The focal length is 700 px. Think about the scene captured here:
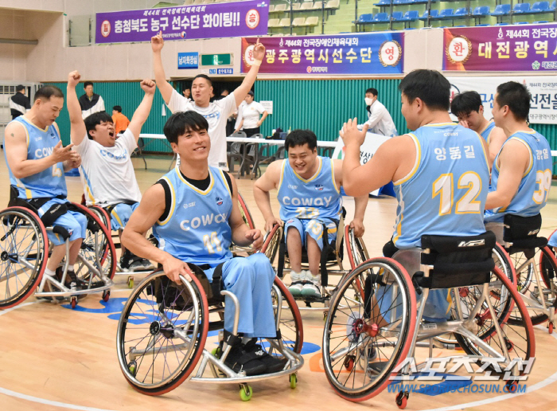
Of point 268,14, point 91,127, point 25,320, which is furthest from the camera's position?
point 268,14

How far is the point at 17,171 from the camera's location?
462cm

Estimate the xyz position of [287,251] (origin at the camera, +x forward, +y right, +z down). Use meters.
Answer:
(4.48, 0.06, 0.29)

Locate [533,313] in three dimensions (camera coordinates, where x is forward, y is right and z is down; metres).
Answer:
(4.78, 1.74, 0.74)

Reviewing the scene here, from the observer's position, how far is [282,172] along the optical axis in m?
4.68

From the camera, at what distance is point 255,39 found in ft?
49.4

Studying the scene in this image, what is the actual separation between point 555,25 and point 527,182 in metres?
8.26

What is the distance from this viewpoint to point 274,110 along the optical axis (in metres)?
16.0

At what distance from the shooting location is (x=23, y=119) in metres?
4.79

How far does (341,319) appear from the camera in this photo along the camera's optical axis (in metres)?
4.50

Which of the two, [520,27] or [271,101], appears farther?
[271,101]

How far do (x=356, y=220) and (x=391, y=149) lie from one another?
4.65ft

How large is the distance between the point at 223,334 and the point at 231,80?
14330 millimetres

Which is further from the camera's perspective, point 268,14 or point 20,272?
point 268,14

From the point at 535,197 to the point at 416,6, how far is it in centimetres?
1115

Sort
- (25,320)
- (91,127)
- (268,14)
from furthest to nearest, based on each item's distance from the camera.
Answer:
(268,14) > (91,127) > (25,320)

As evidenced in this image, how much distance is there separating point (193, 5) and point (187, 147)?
13481 mm

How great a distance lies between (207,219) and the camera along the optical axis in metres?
3.34

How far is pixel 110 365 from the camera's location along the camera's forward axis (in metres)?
3.55

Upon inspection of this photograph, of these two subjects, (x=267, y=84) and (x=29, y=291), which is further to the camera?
(x=267, y=84)

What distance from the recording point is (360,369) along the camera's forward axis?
138 inches

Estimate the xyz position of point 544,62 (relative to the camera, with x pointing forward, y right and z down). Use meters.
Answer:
(11.52, 4.38, -2.35)

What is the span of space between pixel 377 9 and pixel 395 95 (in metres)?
2.25
